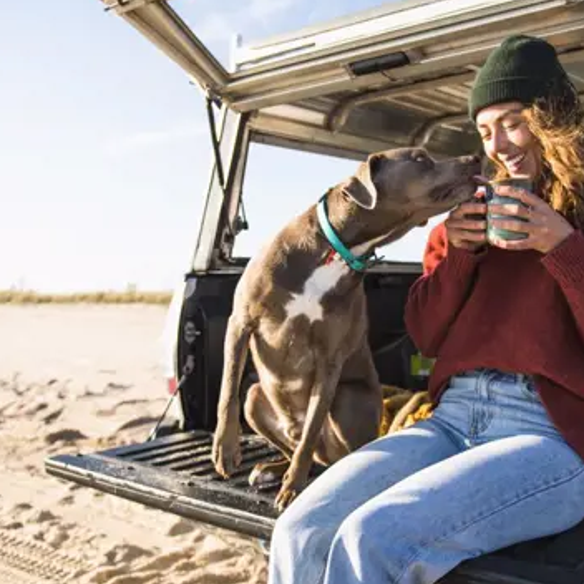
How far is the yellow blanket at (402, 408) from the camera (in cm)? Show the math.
Edge pixels: (381, 410), (431, 410)
Physical size ~ 23.1 cm
Size in the image = 431 - 381 = 50 px
Focal length ~ 820 px
Distance from the camera = focal length * physical size / size in the image = 820 * 23.1 / 50 = 378.8 cm
